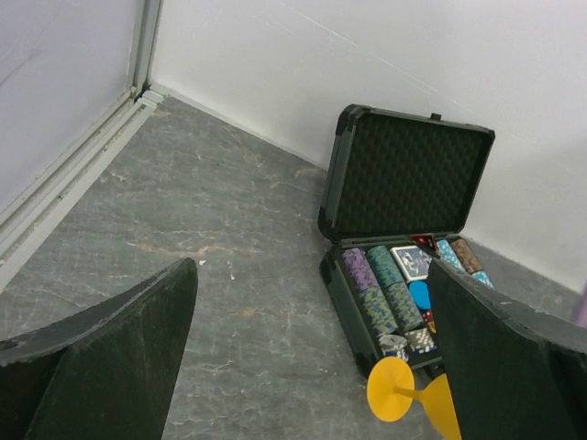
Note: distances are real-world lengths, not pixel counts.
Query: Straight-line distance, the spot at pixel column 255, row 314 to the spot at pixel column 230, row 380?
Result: around 0.096 m
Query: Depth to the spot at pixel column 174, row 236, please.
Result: around 0.575 m
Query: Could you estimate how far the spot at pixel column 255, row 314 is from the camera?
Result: around 0.551 m
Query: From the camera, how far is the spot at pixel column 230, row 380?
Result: around 0.484 m
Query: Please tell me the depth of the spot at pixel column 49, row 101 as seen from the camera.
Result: around 0.540 m
